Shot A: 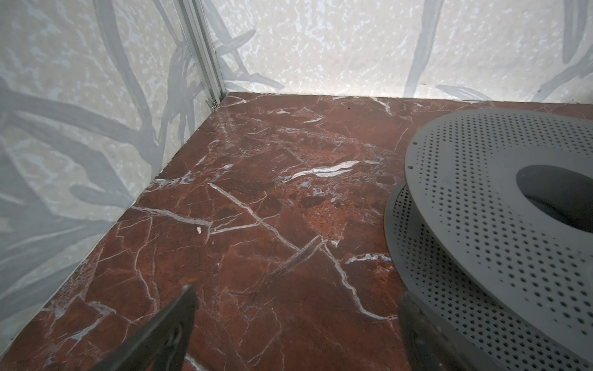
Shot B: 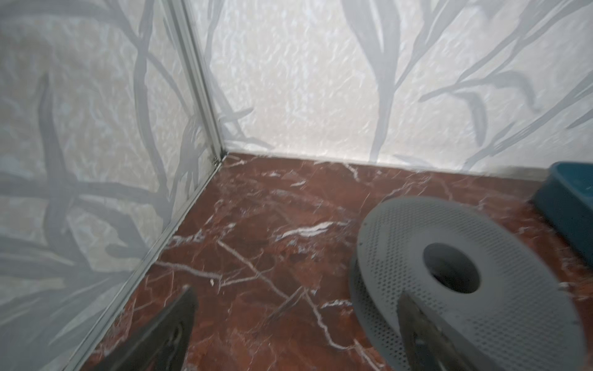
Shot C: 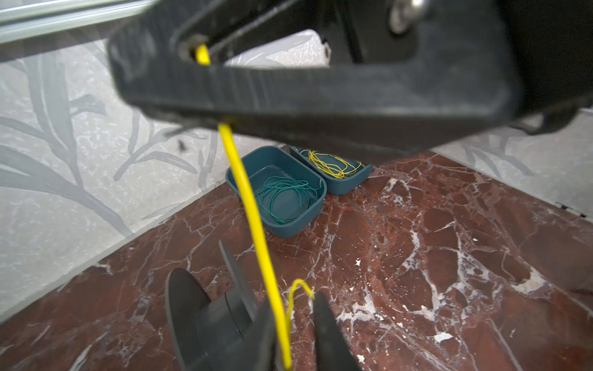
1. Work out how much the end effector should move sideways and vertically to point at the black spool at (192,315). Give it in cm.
Left: 12.0 cm; down: 15.2 cm
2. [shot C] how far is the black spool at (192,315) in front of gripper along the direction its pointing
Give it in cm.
9.6 cm
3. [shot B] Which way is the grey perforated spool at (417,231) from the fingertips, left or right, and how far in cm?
Right: 15.5 cm
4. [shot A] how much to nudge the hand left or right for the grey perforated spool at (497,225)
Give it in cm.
Right: 12.1 cm
